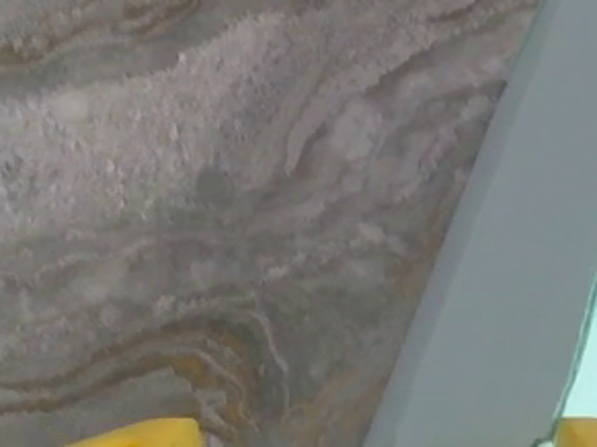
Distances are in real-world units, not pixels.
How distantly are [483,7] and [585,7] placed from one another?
0.462ft

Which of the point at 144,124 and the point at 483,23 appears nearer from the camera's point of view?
the point at 144,124

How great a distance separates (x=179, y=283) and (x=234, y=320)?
20mm

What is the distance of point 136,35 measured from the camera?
28.0 cm

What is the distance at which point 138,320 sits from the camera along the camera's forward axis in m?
0.237

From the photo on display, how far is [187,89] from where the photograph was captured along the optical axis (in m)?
0.271

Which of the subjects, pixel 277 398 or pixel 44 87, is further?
pixel 44 87

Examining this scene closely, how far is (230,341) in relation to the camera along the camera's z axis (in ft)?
0.773

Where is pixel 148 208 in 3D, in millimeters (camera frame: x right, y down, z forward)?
(-46, -5, 252)

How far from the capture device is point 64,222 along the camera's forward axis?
0.820 ft

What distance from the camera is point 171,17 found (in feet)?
0.929

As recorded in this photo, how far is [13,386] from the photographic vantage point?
0.752 ft

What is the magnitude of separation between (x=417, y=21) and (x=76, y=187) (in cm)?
13.1

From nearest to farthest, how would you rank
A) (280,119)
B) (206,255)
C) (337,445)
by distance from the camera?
(337,445)
(206,255)
(280,119)

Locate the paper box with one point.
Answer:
[520, 324]

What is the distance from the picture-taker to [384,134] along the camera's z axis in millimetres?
265

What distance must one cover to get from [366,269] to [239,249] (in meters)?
0.039

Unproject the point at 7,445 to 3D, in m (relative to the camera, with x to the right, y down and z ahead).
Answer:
(-0.076, 0.058, 0.223)
